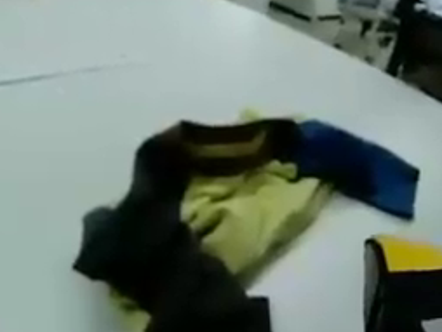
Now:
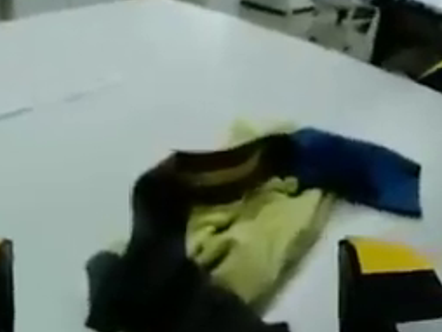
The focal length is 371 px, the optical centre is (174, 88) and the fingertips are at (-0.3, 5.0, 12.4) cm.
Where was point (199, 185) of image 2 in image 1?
[201, 155]
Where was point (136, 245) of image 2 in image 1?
[133, 203]
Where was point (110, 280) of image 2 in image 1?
[104, 237]
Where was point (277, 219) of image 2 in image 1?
[272, 201]
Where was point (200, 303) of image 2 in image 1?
[191, 271]
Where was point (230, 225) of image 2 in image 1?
[226, 197]
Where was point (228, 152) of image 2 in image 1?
[234, 128]
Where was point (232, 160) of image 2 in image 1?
[237, 137]
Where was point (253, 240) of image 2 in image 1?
[246, 215]
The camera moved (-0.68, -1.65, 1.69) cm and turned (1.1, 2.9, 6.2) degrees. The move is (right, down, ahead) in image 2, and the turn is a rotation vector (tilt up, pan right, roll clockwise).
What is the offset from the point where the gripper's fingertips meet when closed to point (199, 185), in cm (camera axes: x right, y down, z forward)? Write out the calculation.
Match in image 1: (201, 155)
Lens distortion: small
Without the rotation = (201, 155) rotated by (-1.1, -2.9, -6.2) degrees = (190, 160)
Parallax in y = 160 - 185 = -25 px
Pixels from centre = 160 - 88 = 72 px
Depth = (focal length * move down - pixels from centre * move ahead) / parallax = (371 * (-1.65) - 72 * 1.69) / (-25) = (-612.15 - 121.68) / (-25) = -733.83 / (-25) = 29.4 cm
Right of the camera ~ 2.0 cm
Down from the camera ~ 7.9 cm
Offset = (right, down, depth) - fingertips = (2.0, 7.9, 29.4) - (-0.3, 5.0, 12.4) = (2.3, 2.9, 17.0) cm
Would closing now pinch that exact spot? no
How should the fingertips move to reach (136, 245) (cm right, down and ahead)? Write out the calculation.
Match in image 1: (133, 203)
Lens distortion: too large to triangulate
Depth by eye ~ 21.5 cm
Right of the camera ~ -2.3 cm
Down from the camera ~ 9.8 cm
Offset = (right, down, depth) - fingertips = (-2.3, 9.8, 21.5) - (-0.3, 5.0, 12.4) = (-2.0, 4.8, 9.1) cm
Would closing now pinch that exact spot? no
